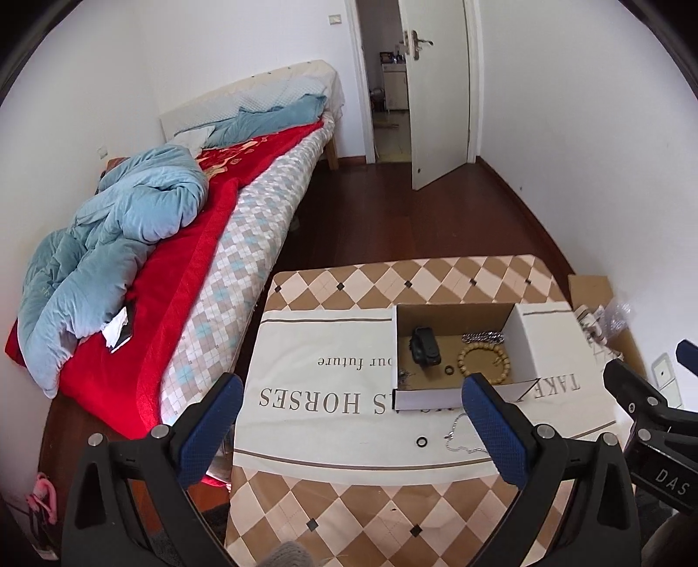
Determine whether the spot at <497, 179> or the spot at <493, 498> is closer to the camera.
A) the spot at <497, 179>
B) the spot at <493, 498>
Answer:
B
Am I right that the spot at <374, 67> is closer to the camera than the spot at <315, 131>, or not?
A) Yes
B) No
Answer:
B
Estimate the camera's range to the spot at <436, 248>.
A) 1.8 m
B) 0.8 m
C) 0.6 m
D) 1.2 m
Answer:
D
In this picture, how far from the camera is the spot at <276, 140>?
A) 11.4 m
B) 5.4 m
C) 2.6 m
D) 1.2 m
Answer:
D
Let me check the distance from the spot at <315, 131> to the spot at <374, 67>.
A) 7.5 m
B) 15.9 m
C) 3.6 m
Answer:
C
